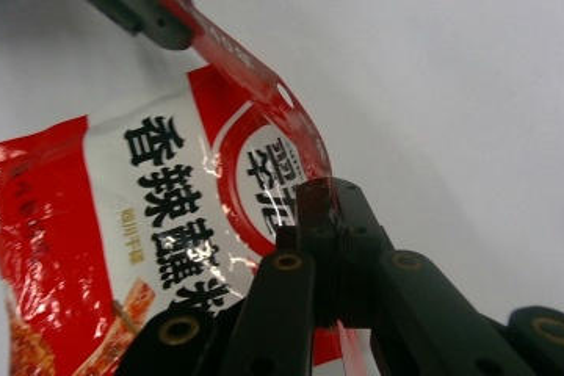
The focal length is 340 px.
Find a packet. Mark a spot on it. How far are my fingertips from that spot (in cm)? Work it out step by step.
Where the fingertips would meet: at (324, 207), depth ≈ 11.2 cm
Packet: at (135, 199), depth ≈ 15.9 cm
Forward = object depth - fingertip depth = 15.9 - 11.2 = 4.7 cm
Right of the fingertips ≈ -8.4 cm
Down from the fingertips ≈ -0.1 cm
Straight-line distance = √(forward² + right² + down²) = √(4.7² + (-8.4)² + (-0.1)²) = 9.6 cm
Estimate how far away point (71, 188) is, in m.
0.16
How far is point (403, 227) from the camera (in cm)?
14.9
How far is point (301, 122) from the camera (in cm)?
15.0
